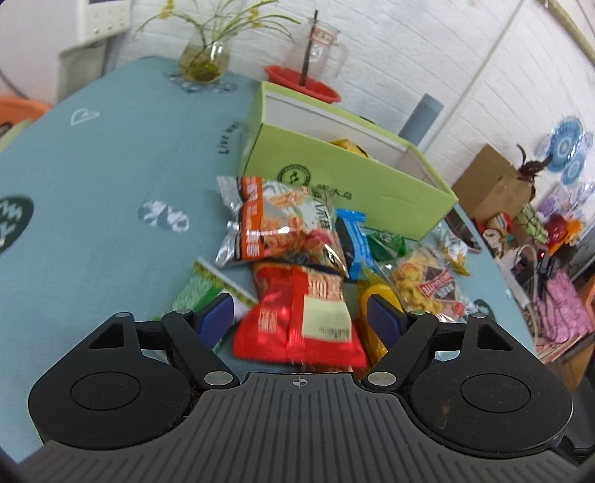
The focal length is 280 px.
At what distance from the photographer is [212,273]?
0.640 feet

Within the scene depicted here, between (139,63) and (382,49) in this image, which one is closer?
(139,63)

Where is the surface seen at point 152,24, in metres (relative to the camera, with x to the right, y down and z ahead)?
(-0.380, -0.525, 0.471)

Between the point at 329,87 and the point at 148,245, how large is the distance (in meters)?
0.645

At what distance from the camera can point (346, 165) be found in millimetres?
285

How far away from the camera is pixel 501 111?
72.0 cm

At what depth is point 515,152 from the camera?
84.1cm

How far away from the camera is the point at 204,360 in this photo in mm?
67

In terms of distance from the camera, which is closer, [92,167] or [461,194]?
[92,167]

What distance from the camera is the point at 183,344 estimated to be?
74mm

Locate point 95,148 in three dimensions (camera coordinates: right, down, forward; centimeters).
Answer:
(-24.4, -10.0, 24.7)

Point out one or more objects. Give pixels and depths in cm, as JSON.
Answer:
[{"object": "teal tablecloth", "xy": [93, 178], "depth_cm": 21.9}, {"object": "light green box", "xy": [356, 182], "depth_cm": 30.3}, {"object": "red packet", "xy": [297, 319], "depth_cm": 17.7}, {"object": "green packet", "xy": [196, 293], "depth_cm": 17.3}, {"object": "blue packet", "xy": [353, 242], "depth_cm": 28.3}]

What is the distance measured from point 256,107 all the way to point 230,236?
191 millimetres

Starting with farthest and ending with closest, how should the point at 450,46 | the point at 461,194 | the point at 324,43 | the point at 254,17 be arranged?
the point at 461,194 → the point at 450,46 → the point at 324,43 → the point at 254,17

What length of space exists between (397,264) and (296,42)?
21.12 inches

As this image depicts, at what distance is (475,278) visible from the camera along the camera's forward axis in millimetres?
416

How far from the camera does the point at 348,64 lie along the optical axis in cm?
62.7

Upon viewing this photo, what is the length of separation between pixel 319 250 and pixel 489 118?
2.972 feet
